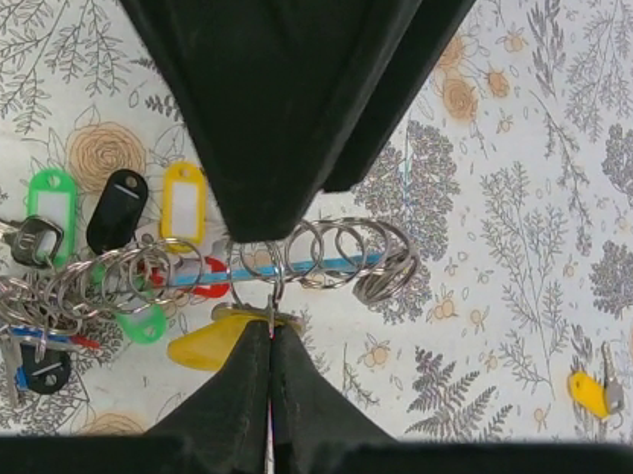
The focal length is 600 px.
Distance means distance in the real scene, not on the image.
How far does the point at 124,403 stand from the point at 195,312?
5.8 cm

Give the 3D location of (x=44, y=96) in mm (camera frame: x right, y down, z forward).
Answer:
(-132, -69, 283)

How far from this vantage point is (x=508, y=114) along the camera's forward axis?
1.408 ft

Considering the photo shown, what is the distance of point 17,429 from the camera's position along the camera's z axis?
261 millimetres

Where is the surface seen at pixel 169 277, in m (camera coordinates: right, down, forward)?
(-0.072, 0.020, 0.288)

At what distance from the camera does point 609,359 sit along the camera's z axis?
1.487 ft

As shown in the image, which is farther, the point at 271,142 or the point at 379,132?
the point at 379,132

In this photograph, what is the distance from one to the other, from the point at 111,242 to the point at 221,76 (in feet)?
0.70

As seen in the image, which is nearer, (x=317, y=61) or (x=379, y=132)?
(x=317, y=61)

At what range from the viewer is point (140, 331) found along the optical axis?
0.938 ft

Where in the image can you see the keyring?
[329,255]

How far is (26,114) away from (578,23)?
1.329 feet

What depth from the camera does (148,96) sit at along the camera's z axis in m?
0.31

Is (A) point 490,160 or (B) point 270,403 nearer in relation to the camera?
(B) point 270,403

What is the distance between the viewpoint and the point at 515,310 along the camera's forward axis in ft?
1.36

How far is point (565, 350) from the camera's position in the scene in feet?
1.42

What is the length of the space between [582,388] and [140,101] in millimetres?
357

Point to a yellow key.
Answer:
(209, 344)

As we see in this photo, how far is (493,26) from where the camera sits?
16.97 inches
